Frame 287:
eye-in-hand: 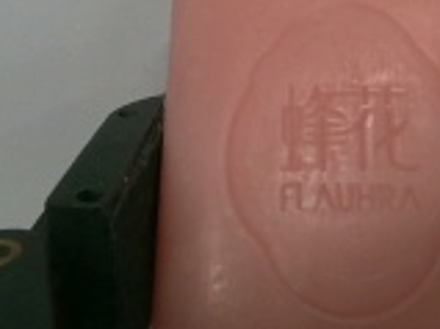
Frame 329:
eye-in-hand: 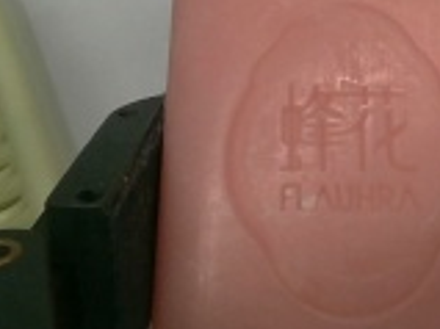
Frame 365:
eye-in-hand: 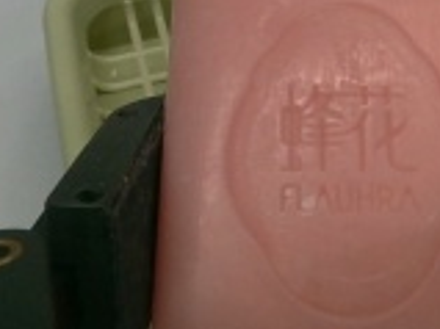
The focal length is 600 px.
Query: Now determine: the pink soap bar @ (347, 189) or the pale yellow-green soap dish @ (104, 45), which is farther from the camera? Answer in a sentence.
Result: Given the pink soap bar @ (347, 189) and the pale yellow-green soap dish @ (104, 45), the farther one from the lens is the pale yellow-green soap dish.
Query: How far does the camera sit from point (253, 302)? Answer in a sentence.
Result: From where the picture was taken, point (253, 302) is about 76 mm away.
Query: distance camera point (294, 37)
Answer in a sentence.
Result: Point (294, 37) has a depth from the camera of 81 mm.
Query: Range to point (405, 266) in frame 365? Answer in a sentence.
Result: Point (405, 266) in frame 365 lies at roughly 75 mm from the camera.
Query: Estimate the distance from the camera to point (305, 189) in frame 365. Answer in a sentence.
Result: In camera coordinates, point (305, 189) in frame 365 has a depth of 77 mm.
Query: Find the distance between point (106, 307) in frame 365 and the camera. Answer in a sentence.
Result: Judging by eye, point (106, 307) in frame 365 is 73 mm from the camera.
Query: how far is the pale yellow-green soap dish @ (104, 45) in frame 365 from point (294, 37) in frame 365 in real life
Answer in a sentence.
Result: The distance of point (294, 37) in frame 365 from the pale yellow-green soap dish @ (104, 45) in frame 365 is about 120 mm.
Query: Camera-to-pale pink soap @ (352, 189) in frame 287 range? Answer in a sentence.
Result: The depth of the pale pink soap @ (352, 189) in frame 287 is 76 mm.
